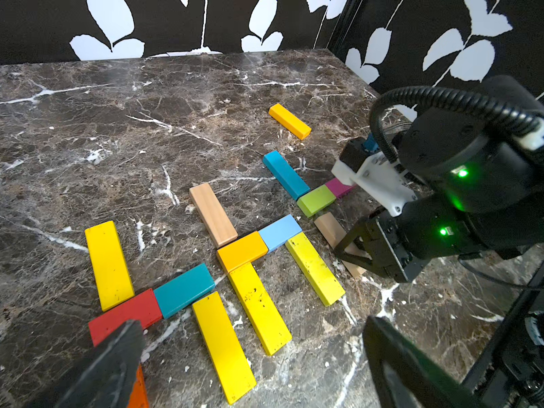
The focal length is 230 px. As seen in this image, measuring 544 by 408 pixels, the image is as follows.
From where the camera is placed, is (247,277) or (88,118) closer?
(247,277)

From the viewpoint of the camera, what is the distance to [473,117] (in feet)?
0.464

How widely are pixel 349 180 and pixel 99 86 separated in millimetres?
450

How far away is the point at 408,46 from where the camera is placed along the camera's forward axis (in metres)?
0.647

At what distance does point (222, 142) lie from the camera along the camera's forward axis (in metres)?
0.394

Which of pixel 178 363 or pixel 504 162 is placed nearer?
pixel 504 162

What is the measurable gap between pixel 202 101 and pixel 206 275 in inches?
13.04

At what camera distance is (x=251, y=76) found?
0.540 meters

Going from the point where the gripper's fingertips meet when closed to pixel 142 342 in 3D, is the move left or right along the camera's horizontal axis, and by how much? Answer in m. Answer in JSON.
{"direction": "left", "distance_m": 0.046}

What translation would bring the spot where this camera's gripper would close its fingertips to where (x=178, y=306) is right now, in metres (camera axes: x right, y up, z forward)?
(-0.088, -0.051, 0.135)

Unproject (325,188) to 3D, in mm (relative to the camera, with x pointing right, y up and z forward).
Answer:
(86, 25, 385)

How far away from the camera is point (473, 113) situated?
126 millimetres

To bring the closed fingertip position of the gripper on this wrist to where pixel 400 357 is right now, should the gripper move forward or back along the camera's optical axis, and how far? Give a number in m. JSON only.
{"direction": "back", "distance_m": 0.018}

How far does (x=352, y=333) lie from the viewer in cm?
29.1

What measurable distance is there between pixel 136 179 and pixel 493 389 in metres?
0.518

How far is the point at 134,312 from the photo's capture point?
0.215m

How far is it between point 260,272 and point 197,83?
392 mm

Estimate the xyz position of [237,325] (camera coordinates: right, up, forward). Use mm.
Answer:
(-40, -126, 254)

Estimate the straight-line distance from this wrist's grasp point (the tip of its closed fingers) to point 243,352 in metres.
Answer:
0.163

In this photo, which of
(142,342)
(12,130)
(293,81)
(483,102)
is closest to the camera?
(142,342)

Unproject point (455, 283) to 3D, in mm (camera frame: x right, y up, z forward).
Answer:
(276, -113, 381)

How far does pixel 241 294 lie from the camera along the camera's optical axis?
26.0 centimetres

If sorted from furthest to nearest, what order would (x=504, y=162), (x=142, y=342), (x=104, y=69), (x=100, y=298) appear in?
(x=104, y=69)
(x=100, y=298)
(x=504, y=162)
(x=142, y=342)

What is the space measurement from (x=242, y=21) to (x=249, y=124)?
32.0 centimetres

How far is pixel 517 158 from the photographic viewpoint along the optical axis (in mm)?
146

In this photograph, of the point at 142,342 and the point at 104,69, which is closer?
the point at 142,342

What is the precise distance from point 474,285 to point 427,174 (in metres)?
0.349
